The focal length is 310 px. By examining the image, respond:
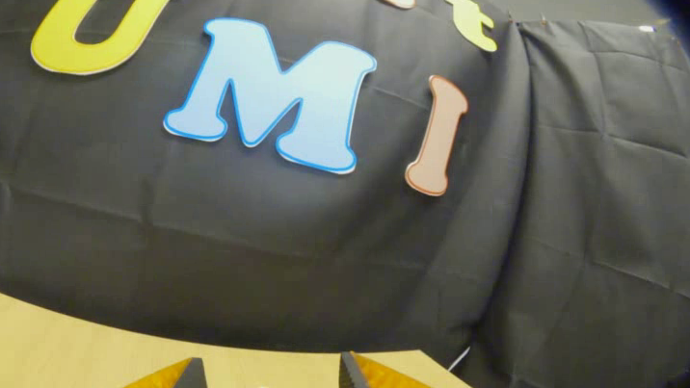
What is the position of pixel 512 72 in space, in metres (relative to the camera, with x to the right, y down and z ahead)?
(0.689, -0.546, 1.000)

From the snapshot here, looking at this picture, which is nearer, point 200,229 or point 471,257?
point 200,229

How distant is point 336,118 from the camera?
2.273 ft

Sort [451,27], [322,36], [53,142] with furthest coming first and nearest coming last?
[451,27], [322,36], [53,142]

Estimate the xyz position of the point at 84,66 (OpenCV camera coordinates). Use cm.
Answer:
(-52.1, -33.6, 42.4)

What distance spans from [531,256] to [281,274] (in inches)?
32.21

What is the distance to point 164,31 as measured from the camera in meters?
0.501

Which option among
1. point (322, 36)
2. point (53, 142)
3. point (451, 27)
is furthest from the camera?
point (451, 27)

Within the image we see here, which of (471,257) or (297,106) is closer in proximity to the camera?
(297,106)

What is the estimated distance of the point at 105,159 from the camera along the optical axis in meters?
0.470

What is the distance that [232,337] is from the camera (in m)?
0.611

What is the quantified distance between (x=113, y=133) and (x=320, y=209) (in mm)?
487

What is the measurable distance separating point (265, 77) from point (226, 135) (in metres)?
0.172

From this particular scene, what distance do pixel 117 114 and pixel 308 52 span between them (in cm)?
45.4

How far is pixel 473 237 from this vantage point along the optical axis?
0.946m

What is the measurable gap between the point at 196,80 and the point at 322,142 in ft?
1.036

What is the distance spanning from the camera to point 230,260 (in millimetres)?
603

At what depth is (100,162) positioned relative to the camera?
46.6cm

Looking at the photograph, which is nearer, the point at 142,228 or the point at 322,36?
the point at 142,228

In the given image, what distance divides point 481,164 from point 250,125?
725mm

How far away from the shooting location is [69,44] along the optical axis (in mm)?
394

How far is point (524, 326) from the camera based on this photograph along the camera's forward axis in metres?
0.795

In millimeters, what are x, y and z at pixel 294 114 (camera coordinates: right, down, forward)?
(-105, -202, 654)
